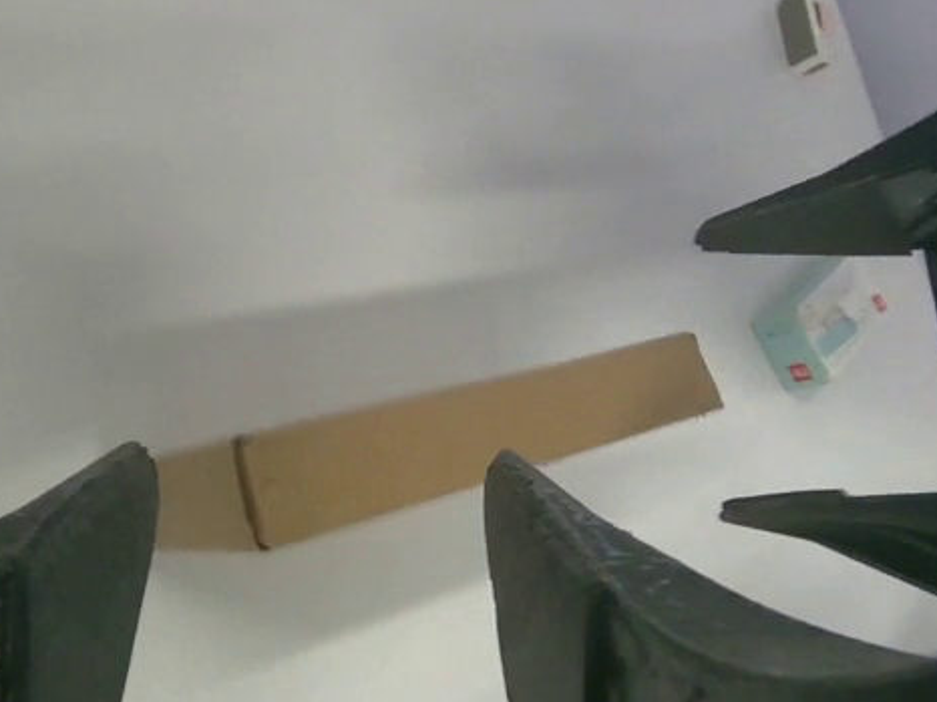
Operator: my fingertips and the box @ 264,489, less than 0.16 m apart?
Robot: yes
